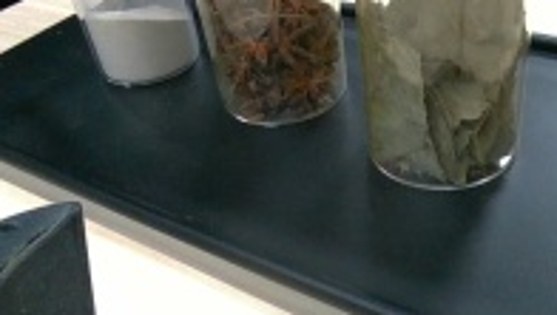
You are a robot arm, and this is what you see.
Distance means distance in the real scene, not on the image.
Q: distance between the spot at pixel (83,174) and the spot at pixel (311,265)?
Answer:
13 cm
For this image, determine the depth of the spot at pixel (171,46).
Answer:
34 cm
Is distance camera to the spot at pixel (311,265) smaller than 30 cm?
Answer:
Yes
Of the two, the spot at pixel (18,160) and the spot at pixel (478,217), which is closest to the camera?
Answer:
The spot at pixel (478,217)
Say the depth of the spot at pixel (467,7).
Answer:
20 cm
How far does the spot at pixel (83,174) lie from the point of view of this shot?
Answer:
29 cm
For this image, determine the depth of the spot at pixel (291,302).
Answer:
23 cm
